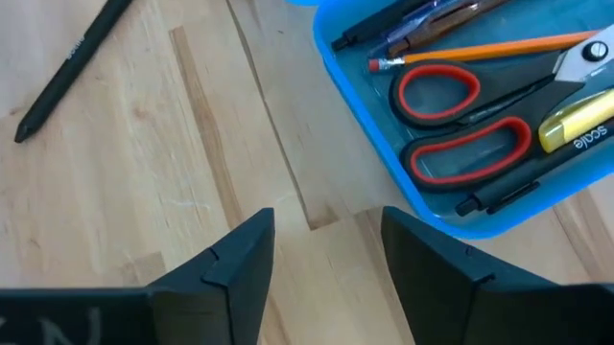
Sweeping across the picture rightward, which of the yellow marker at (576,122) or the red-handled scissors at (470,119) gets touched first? the red-handled scissors
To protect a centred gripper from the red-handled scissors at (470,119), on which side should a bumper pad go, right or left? right
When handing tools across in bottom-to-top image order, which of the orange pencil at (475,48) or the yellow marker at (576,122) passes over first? the yellow marker
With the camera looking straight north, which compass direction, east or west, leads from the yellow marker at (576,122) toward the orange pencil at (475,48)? west
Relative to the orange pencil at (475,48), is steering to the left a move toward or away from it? away from
